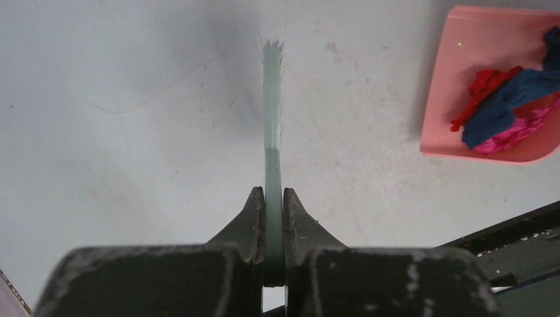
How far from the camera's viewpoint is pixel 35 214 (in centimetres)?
35.4

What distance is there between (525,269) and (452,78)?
25.4 centimetres

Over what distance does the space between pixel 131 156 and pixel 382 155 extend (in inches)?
11.52

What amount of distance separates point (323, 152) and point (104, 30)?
10.76 inches

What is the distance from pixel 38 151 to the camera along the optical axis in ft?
1.098

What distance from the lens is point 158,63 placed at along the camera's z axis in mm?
308

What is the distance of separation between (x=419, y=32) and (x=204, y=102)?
241 mm

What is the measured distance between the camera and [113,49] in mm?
306

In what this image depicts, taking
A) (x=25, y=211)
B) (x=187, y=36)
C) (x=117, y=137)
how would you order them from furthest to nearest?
(x=25, y=211), (x=117, y=137), (x=187, y=36)

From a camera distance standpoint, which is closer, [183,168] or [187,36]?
[187,36]

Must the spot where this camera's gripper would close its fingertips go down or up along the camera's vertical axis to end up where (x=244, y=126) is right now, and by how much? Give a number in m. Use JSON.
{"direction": "up", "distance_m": 0.055}

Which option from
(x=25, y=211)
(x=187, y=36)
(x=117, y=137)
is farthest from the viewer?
(x=25, y=211)

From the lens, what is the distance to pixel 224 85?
311 millimetres

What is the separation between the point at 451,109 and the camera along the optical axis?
1.006 ft

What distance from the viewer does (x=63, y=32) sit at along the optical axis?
304 millimetres

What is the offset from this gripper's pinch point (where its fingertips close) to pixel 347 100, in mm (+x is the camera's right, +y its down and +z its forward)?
(73, -83, 161)

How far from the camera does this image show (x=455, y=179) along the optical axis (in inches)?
12.85

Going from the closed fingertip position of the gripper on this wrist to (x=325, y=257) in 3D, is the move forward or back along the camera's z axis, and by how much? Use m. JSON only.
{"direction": "back", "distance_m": 0.116}

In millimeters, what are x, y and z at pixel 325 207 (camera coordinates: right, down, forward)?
(52, 57, 339)

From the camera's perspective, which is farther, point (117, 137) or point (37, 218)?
point (37, 218)

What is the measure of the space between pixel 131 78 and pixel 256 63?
140 mm

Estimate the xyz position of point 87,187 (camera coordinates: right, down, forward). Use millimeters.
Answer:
(-237, 34, 343)

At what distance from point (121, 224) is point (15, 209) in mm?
135

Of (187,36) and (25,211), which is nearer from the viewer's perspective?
(187,36)

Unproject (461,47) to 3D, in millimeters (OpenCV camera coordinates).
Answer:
(188, -117, 294)

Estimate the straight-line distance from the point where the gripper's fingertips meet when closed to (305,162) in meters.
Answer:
0.181

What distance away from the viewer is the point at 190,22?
0.298 m
